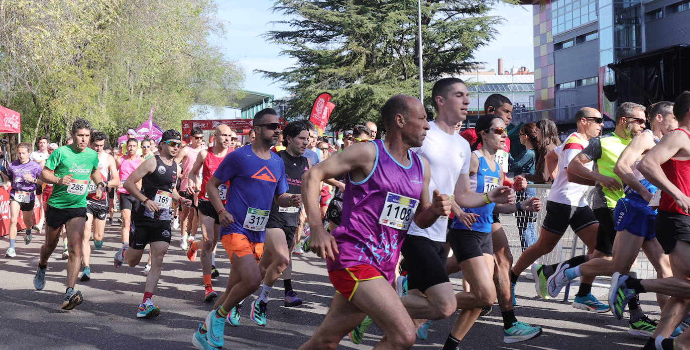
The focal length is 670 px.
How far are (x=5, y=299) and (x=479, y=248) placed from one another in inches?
202

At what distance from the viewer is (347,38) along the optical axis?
32781 millimetres

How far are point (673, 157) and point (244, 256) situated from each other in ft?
10.3

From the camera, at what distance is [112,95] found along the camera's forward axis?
29.7 m

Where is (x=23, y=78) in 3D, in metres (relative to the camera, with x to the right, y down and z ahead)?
(-8.86, -2.65, 18.41)

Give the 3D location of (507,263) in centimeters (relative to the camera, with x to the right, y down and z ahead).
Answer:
(133, 72, 545)

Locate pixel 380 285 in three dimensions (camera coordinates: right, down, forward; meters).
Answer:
(0.18, 0.56, 3.39)

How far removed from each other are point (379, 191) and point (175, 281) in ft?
17.1

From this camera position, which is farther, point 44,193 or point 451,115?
point 44,193

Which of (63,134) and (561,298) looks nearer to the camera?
(561,298)

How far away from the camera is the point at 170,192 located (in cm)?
711

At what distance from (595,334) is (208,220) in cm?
418

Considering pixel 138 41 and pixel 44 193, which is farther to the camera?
pixel 138 41

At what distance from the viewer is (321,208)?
10.5m

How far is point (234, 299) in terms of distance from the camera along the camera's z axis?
4.95 metres

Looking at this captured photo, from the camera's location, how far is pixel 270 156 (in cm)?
564

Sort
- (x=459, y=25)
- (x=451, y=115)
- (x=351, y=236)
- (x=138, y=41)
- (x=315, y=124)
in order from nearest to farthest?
(x=351, y=236)
(x=451, y=115)
(x=315, y=124)
(x=138, y=41)
(x=459, y=25)

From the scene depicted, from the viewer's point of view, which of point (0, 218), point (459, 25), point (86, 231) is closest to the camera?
point (86, 231)

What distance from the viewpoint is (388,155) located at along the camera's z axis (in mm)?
3615

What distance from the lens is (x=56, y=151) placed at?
727cm

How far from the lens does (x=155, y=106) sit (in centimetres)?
4278

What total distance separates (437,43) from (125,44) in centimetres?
1506

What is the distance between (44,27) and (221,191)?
12.8 m
